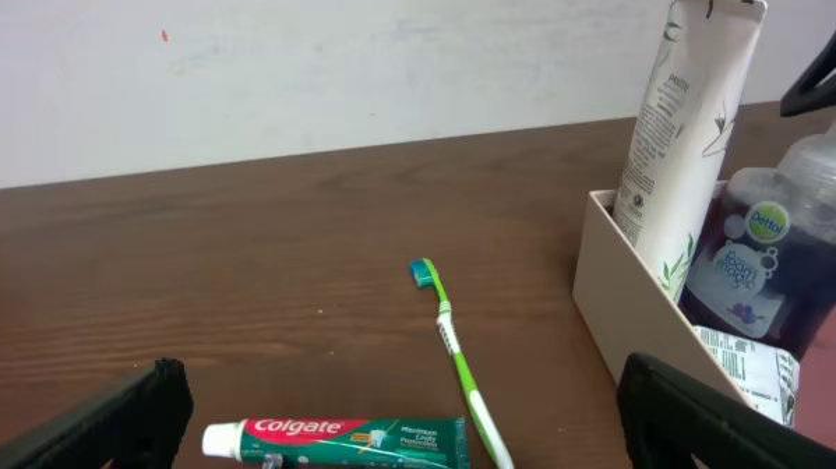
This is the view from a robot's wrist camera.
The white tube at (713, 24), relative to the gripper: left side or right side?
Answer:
right
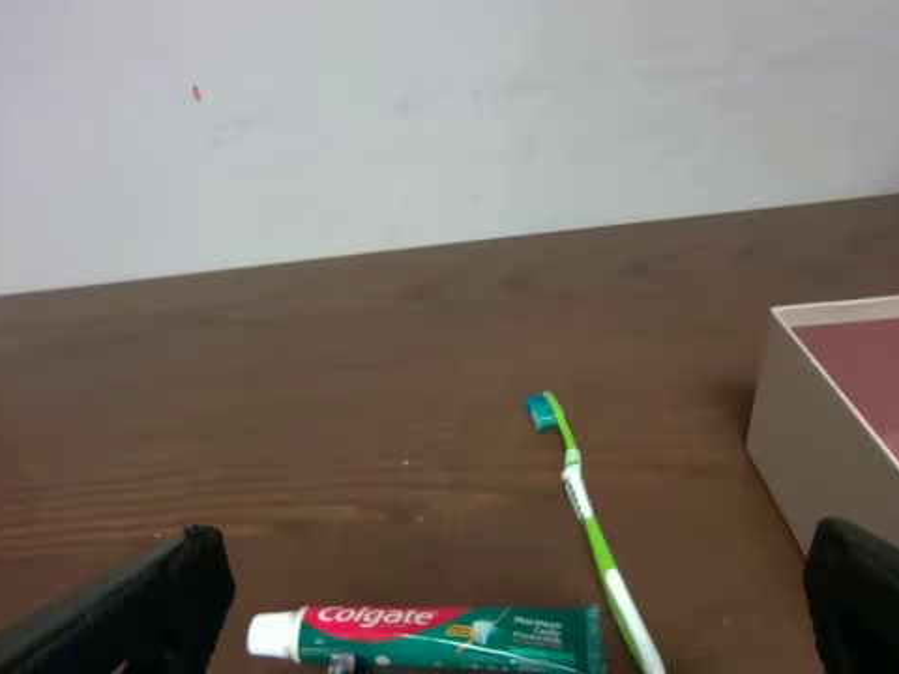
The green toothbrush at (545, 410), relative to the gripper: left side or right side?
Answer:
right
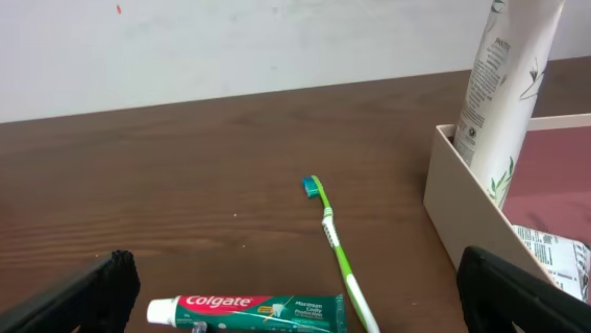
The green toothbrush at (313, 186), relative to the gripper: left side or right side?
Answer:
right
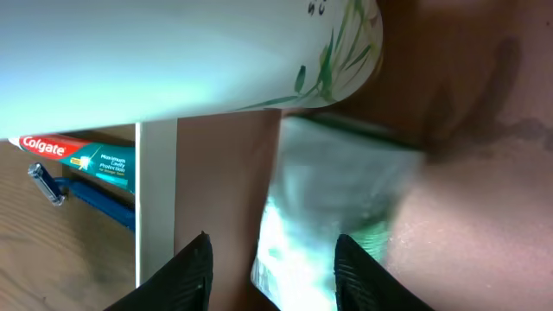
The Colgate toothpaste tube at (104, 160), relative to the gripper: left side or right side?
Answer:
left
